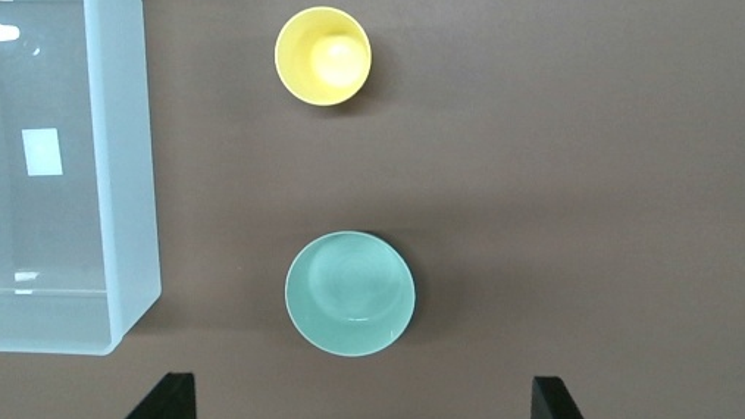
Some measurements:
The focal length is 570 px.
[INFO] the pale green bowl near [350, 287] offset left or right of the fingertips (centimeters; positive means right): -4.3
[INFO] sensor-to-pale green bowl distance (centimeters): 56.8
